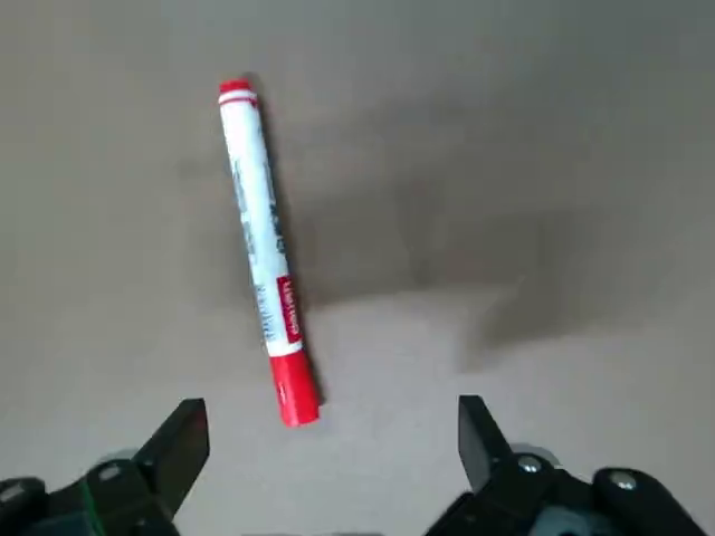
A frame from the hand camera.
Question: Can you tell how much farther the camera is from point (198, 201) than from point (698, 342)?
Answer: The gap is 3.6 cm.

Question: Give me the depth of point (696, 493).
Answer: Looks like 16.1 cm.

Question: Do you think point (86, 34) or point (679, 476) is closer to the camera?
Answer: Pretty sure it's point (679, 476).

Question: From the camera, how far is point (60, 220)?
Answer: Its depth is about 20.9 cm.

